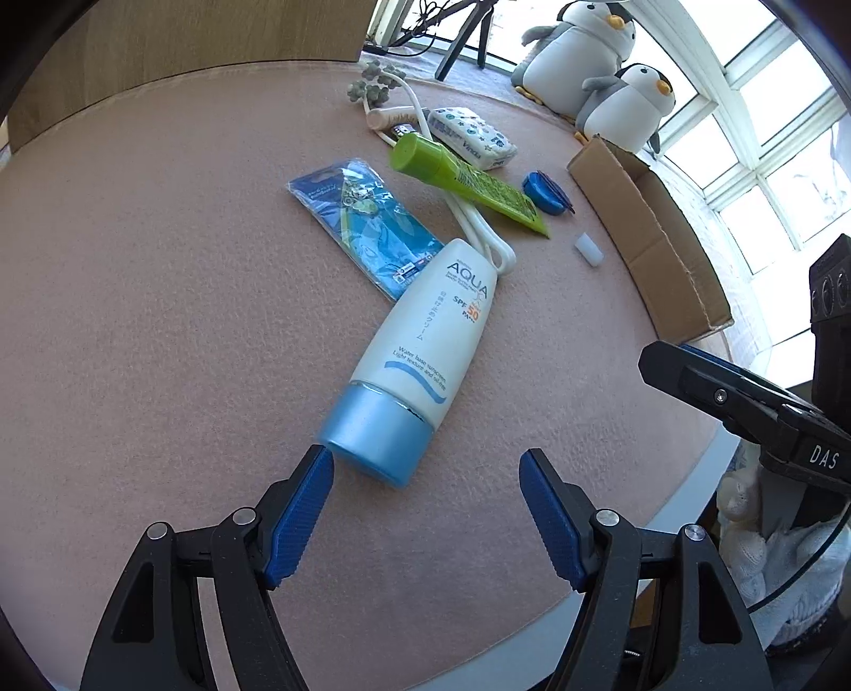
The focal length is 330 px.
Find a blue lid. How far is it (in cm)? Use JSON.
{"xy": [370, 430], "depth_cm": 12.7}
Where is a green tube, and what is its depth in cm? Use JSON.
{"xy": [424, 159], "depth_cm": 16.5}
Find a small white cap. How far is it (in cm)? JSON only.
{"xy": [589, 250], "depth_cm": 26.5}
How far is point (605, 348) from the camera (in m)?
0.240
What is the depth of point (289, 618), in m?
0.108
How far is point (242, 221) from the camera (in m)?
0.163
